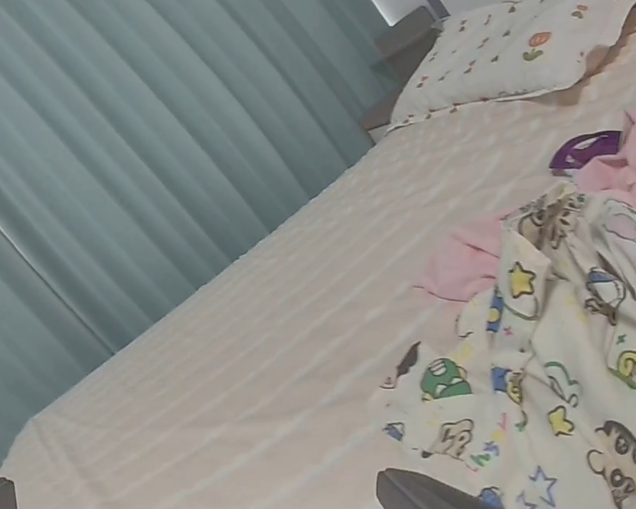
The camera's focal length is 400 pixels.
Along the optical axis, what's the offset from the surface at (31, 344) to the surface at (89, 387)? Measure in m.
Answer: Something like -0.33 m.
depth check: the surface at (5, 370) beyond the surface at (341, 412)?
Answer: yes
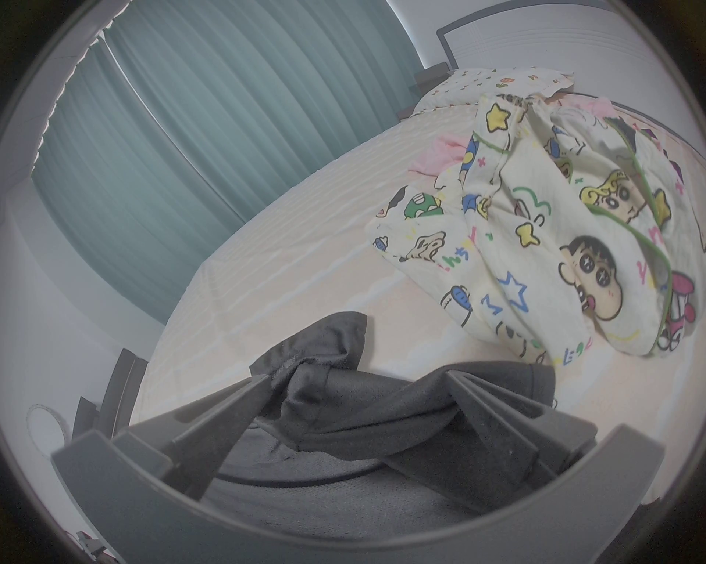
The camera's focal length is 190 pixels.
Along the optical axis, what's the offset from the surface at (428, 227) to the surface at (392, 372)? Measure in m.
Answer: Something like -0.04 m.
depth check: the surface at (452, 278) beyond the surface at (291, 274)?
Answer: no
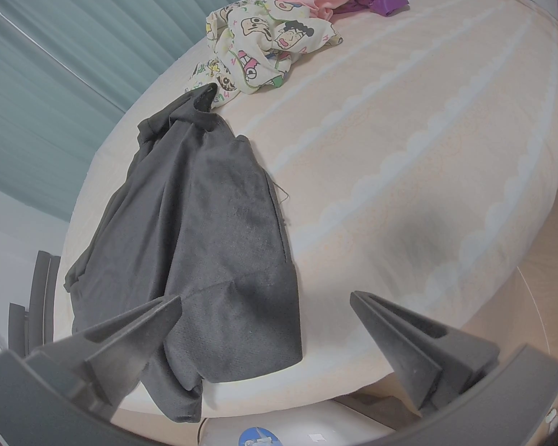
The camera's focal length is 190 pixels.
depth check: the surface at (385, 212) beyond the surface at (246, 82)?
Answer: no
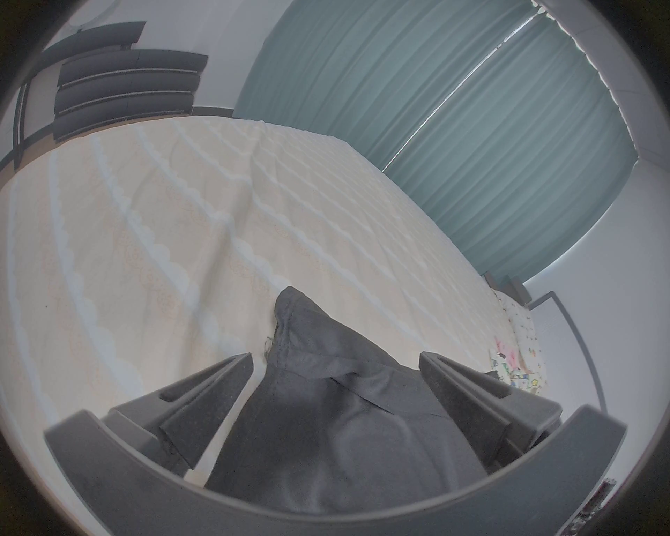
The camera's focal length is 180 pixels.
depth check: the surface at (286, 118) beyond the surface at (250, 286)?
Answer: yes
